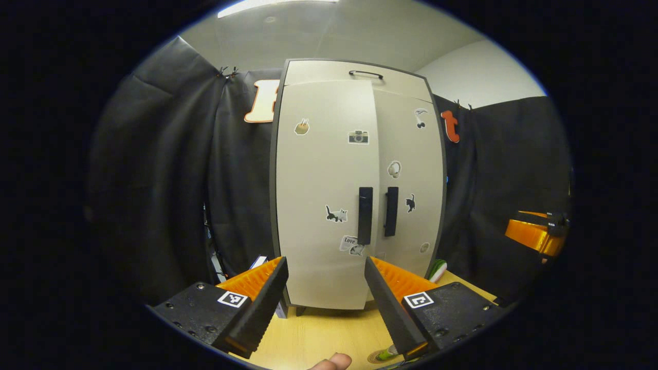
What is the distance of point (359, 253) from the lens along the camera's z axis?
0.348 metres

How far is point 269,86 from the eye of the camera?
67.4 centimetres

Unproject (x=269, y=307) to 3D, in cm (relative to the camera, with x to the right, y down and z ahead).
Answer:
(-3.9, 9.1, 7.6)

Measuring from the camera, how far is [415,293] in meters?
0.073

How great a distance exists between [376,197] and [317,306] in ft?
1.457

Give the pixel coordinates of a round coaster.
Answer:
(374,358)

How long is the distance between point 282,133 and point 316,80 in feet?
0.749

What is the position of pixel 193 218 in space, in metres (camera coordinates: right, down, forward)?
(-0.587, 0.156, 0.528)

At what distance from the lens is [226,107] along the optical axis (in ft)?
2.150

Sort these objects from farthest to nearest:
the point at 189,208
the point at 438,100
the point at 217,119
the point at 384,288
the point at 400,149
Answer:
1. the point at 438,100
2. the point at 217,119
3. the point at 189,208
4. the point at 400,149
5. the point at 384,288

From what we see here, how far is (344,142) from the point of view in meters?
0.340

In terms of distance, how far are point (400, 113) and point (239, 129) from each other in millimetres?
719

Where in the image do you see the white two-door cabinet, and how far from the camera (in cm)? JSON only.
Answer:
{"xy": [329, 179], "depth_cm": 35.7}

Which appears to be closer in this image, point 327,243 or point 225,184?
point 327,243

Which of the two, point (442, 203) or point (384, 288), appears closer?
point (384, 288)

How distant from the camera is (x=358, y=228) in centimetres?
32.4

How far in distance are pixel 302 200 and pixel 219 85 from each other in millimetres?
887

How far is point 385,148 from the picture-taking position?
0.397 m

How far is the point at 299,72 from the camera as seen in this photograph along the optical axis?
0.393m
